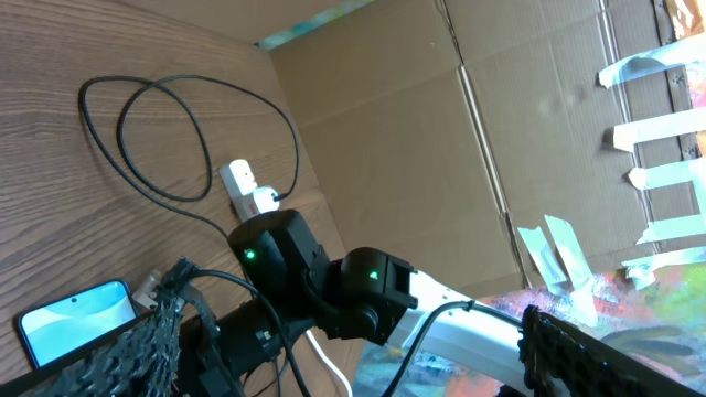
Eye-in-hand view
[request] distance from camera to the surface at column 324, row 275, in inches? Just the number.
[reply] 13.4
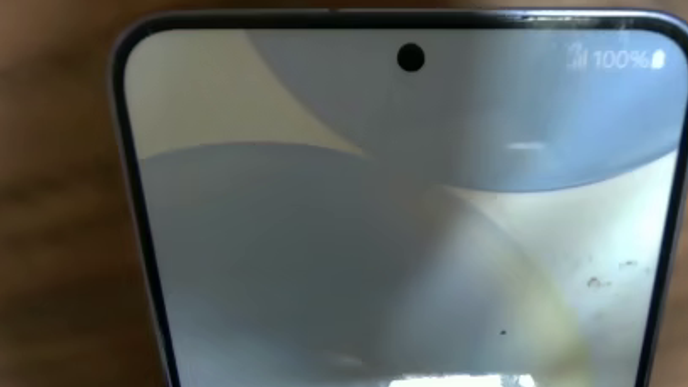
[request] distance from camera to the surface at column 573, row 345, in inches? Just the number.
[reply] 3.0
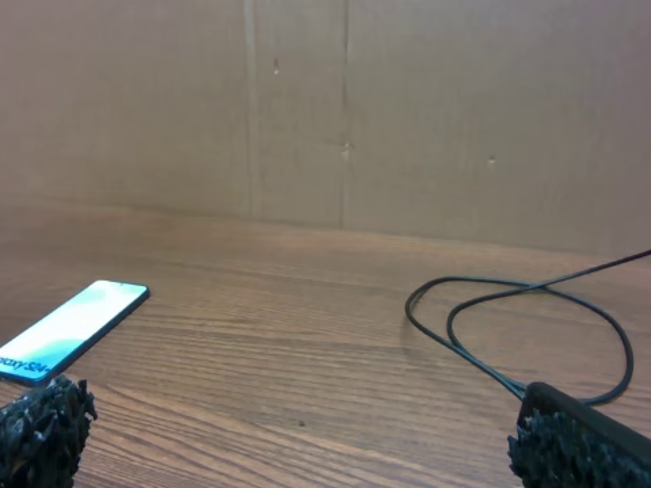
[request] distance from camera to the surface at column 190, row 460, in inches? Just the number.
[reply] 11.7
